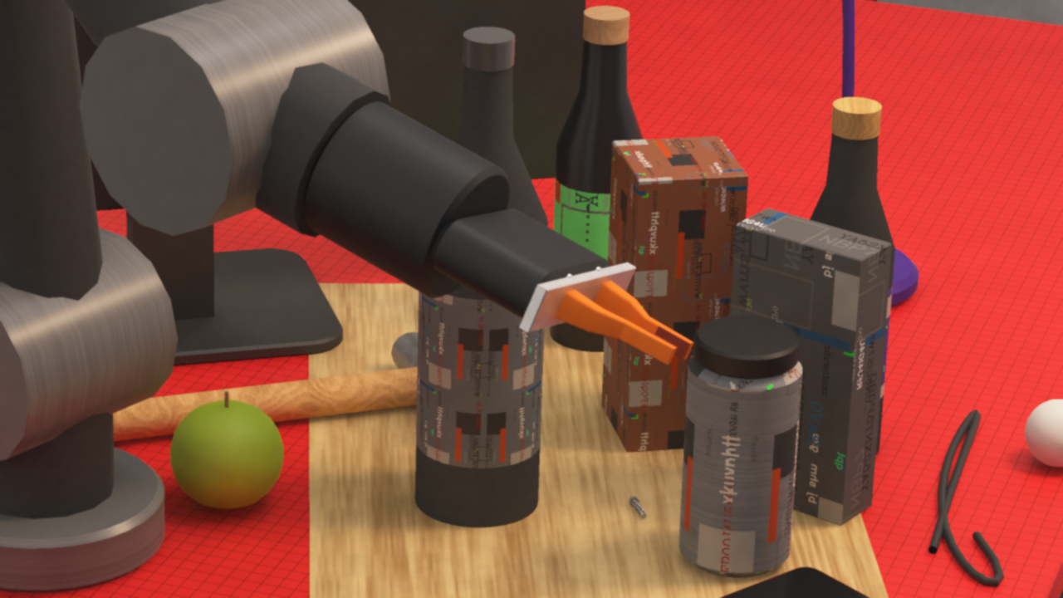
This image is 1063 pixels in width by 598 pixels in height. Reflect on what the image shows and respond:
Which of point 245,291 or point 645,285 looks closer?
point 645,285

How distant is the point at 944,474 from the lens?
7.064ft

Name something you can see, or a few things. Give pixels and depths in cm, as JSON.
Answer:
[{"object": "box", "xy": [674, 274], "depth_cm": 213.7}]

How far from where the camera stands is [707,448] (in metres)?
1.997

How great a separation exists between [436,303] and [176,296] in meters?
0.342

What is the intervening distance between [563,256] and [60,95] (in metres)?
0.371

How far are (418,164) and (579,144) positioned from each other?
57.9 centimetres

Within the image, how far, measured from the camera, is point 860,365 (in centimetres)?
205.9

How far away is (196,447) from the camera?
6.755ft

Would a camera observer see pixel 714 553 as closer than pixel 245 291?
Yes

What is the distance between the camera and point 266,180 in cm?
172.6

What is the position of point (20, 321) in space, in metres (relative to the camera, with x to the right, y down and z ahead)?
(-0.287, 0.012, 1.927)

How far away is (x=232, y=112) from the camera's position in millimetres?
1697

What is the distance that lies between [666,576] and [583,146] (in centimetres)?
36.3

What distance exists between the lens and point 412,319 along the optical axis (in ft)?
7.759

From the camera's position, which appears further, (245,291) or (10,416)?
(245,291)

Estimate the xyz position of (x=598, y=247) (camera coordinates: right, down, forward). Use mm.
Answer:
(45, -34, 2293)

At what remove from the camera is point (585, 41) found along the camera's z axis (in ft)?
7.421
